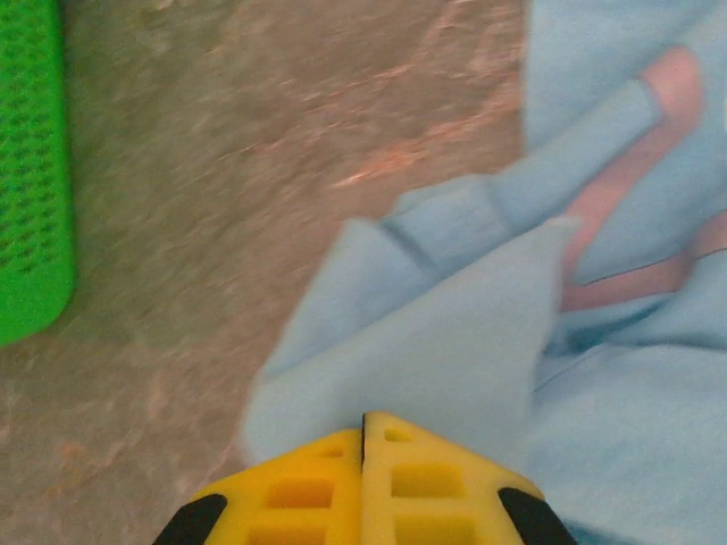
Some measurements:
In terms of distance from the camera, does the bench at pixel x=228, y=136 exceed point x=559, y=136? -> yes
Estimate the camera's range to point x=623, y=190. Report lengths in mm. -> around 134 millimeters
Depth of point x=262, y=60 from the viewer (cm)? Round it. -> around 19 centimeters
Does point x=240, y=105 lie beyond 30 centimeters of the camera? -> no
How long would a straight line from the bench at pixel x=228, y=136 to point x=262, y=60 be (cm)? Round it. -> around 4 centimeters
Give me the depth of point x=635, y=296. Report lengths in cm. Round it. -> around 13 centimeters
